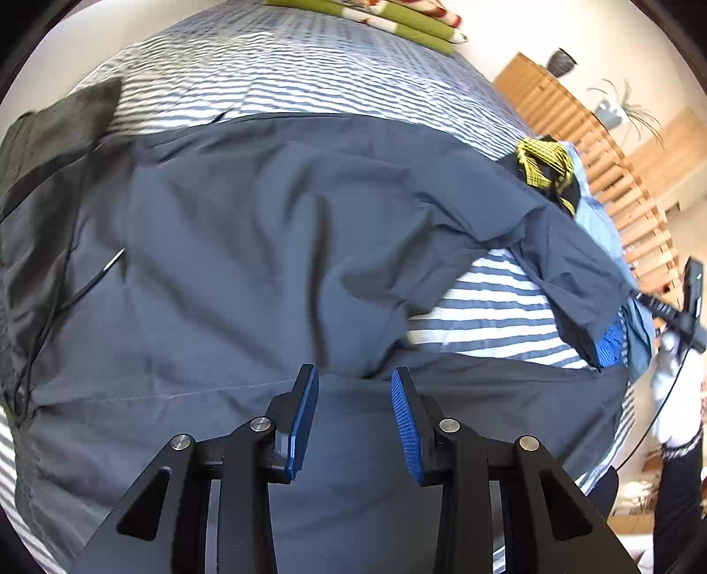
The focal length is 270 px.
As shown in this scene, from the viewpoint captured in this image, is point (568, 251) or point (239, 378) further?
point (568, 251)

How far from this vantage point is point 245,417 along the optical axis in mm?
142

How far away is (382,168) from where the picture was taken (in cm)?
26.7

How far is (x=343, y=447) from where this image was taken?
0.508 feet

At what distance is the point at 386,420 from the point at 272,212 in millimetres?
177

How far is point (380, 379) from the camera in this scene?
0.182m

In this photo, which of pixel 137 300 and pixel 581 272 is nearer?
pixel 137 300

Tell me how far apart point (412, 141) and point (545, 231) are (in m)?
0.210

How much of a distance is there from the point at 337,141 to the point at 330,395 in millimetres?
253

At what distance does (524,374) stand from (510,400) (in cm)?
3.6

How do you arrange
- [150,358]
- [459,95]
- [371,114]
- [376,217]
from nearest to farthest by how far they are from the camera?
[150,358]
[376,217]
[371,114]
[459,95]

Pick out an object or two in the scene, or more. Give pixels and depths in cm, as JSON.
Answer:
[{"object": "striped bed", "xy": [282, 75], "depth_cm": 29.3}]

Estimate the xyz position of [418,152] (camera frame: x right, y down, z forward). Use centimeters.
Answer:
(8.0, -18.3, 30.0)

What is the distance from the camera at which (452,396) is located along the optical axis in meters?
0.197

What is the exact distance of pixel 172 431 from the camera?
12.1 cm

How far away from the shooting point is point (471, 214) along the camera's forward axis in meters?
0.281

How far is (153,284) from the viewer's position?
5.84 inches

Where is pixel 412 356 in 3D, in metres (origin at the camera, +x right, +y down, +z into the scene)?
(0.044, 0.043, 0.199)
